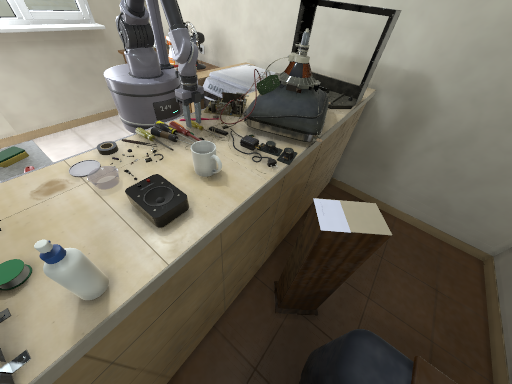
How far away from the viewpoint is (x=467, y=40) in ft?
3.913

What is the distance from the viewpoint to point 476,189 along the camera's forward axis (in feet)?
5.005

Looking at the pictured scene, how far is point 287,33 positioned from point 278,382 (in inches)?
98.10

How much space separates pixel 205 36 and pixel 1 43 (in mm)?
1868

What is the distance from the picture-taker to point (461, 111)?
1.360 meters

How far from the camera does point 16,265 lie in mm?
412

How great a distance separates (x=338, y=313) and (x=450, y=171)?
1.374 meters

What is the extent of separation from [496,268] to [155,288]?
2.432 metres

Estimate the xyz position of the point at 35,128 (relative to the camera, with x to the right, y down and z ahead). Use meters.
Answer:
(-2.528, -0.728, 2.325)

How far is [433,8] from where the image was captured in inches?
47.55

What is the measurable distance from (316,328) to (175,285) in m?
1.089

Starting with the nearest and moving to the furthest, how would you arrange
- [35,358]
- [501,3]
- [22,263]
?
[35,358] < [22,263] < [501,3]

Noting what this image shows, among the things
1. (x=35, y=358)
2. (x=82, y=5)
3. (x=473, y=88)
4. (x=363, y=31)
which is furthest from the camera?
(x=82, y=5)

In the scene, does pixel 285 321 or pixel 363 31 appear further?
pixel 363 31

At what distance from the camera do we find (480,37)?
1.159 metres

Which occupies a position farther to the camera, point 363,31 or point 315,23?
point 315,23

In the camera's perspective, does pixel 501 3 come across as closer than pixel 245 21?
Yes

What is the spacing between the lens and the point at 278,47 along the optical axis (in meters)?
1.868

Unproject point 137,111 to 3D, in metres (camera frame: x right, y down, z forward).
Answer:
(-0.577, -0.392, 0.988)

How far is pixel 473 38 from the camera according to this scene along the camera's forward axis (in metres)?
1.176

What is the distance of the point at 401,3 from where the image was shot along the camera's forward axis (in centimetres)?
127.4

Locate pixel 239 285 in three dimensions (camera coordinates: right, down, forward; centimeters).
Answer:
(-10.2, 58.0, 125.8)

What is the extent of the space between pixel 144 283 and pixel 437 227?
7.711 feet
